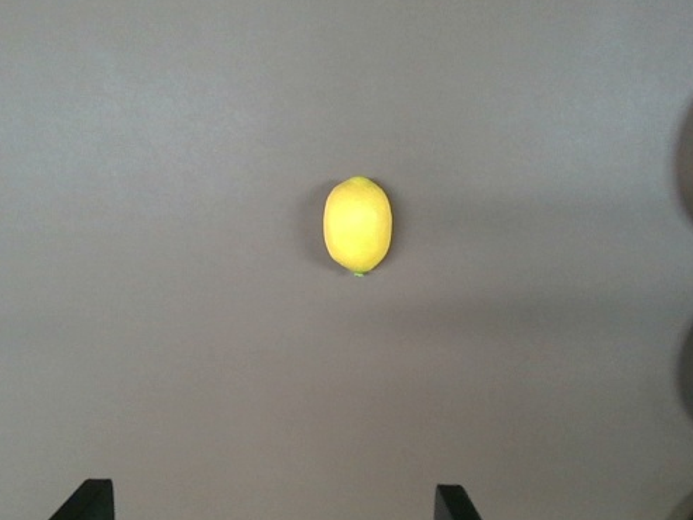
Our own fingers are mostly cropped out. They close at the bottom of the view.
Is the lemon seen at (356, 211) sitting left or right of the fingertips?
right

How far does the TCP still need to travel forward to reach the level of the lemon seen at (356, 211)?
32.3cm

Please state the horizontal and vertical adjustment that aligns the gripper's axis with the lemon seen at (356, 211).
5.1cm to the right, 11.6cm up

